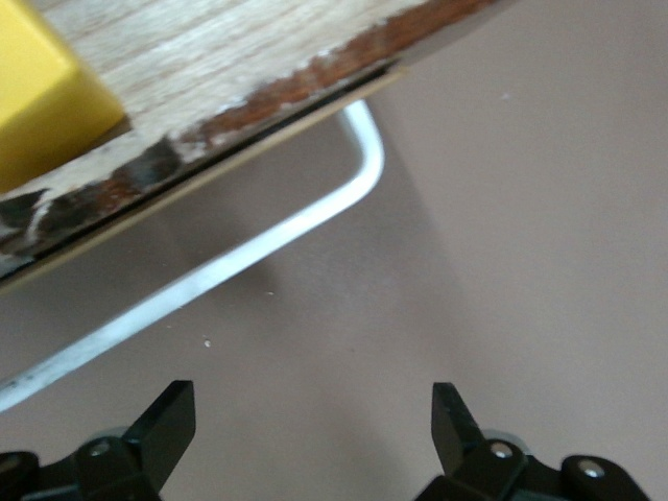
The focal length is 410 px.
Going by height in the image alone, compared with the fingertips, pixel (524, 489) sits lower.
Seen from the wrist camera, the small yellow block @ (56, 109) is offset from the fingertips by 6 centimetres to the left.
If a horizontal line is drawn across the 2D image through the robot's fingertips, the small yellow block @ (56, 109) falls above it.
